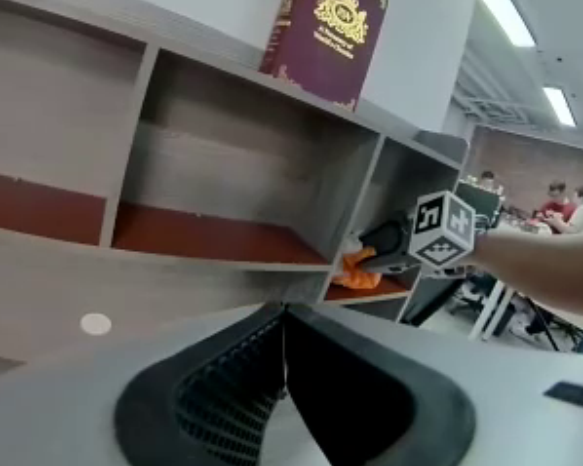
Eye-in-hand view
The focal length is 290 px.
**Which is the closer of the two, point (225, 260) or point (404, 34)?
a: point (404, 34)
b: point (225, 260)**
b

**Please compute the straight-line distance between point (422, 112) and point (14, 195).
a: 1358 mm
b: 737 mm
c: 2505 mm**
b

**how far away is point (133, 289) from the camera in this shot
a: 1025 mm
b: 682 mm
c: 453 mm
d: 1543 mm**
c

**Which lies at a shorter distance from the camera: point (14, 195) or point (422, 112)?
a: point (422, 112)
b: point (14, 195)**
b

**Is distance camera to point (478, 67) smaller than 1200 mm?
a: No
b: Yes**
a

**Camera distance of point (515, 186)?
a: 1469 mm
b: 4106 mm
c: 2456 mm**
b

